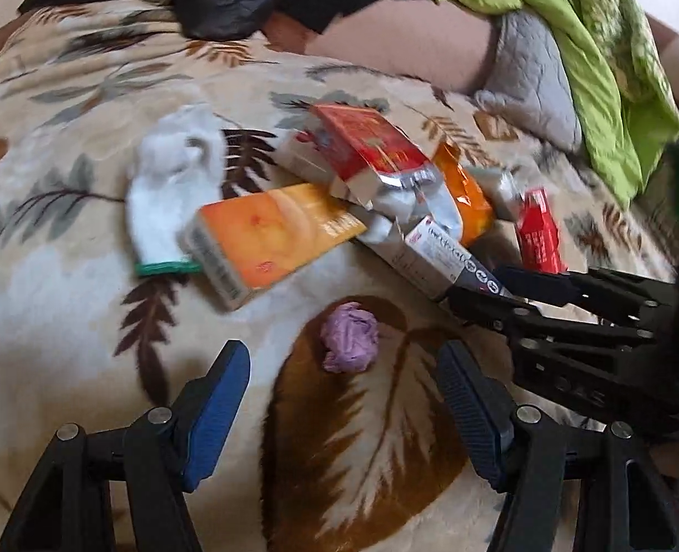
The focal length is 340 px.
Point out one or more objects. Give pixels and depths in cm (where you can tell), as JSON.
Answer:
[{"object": "blanket", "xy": [40, 320]}, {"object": "purple paper wad", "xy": [349, 345], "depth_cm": 15.5}, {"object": "white glove", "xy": [174, 187], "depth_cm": 15.7}]

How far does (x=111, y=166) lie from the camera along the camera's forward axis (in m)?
0.176

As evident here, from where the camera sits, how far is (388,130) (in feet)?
0.722

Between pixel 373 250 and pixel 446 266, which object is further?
pixel 373 250

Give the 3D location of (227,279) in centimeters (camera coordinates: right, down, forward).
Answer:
(-4.8, 0.2, 14.3)

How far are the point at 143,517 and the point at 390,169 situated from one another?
0.194m

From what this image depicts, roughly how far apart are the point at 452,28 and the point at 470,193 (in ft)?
1.810

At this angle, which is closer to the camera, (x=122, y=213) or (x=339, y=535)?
(x=339, y=535)

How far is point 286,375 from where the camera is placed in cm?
15.4

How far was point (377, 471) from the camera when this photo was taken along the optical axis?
0.445 ft

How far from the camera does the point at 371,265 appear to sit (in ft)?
0.716

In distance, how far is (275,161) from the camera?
243 millimetres

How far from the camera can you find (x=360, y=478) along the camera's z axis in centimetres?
13.1

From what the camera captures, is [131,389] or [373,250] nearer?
[131,389]

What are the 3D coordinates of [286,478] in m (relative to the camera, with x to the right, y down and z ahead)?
(-0.022, 0.084, 0.123)

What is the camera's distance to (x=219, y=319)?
6.31 inches

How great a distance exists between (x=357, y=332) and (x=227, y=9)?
1.577ft

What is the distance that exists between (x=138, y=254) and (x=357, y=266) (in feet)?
0.420
